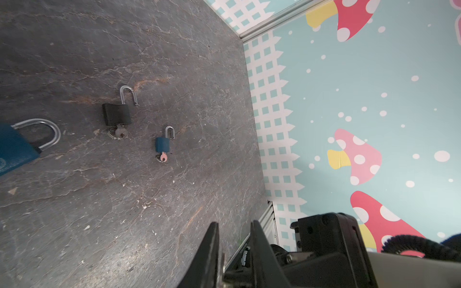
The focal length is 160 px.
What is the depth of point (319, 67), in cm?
62.5
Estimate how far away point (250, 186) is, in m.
0.591
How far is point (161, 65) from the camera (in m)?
0.325
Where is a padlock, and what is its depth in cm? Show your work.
Position in the image: (162, 141)
Edge pixels: (157, 160), (169, 125)
Apparent span = √((169 - 157)² + (160 - 125)²) = 37 px
Actual span ≈ 6.8 cm
Depth = focal length × actual span / apparent span = 160 × 6.8 / 37 = 29.4 cm
